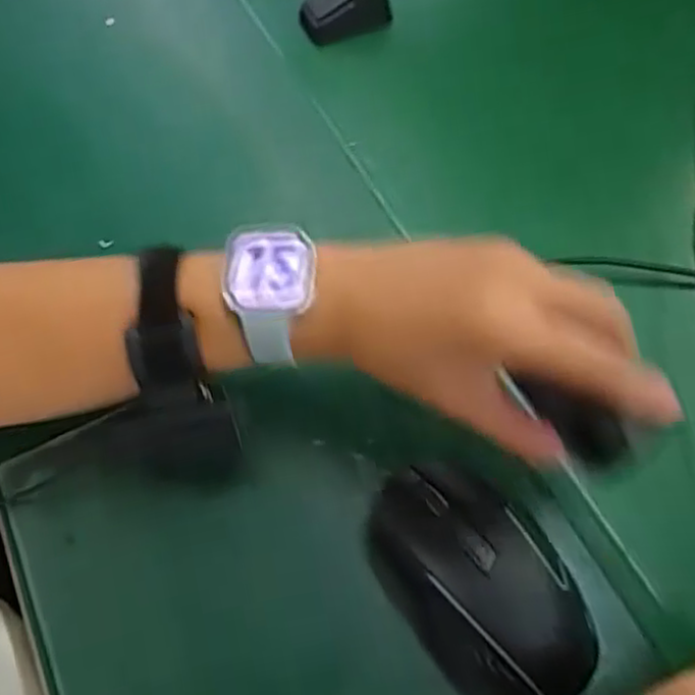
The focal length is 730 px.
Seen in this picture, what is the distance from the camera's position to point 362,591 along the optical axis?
0.597 meters

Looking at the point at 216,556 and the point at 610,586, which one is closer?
the point at 610,586

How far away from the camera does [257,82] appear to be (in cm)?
63.7

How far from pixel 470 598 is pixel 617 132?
0.434m

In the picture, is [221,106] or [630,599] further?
[221,106]

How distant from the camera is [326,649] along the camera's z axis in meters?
0.571

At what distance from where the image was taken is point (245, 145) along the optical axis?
2.156 ft

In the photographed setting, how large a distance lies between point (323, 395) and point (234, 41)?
13.99 inches

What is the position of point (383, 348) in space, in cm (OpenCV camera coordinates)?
(1.4, -0.2, 35.3)

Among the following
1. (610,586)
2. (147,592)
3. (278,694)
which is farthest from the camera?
(147,592)

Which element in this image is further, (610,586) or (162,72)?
(162,72)

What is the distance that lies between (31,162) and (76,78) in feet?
0.289

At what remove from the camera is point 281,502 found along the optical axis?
0.655 m

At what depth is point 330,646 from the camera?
1.875ft

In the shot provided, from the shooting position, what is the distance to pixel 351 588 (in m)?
0.600

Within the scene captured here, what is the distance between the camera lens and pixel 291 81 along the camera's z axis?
2.086 ft

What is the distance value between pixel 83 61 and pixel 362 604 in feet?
1.676

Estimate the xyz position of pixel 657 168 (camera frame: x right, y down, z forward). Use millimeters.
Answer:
(238, -147, 622)

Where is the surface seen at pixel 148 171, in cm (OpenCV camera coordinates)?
(-18.9, -16.6, 65.3)

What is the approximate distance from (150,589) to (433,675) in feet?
0.738

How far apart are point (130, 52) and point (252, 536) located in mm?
438

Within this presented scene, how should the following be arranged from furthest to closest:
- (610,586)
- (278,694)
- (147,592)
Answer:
(147,592) → (278,694) → (610,586)

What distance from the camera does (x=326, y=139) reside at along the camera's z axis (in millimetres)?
658
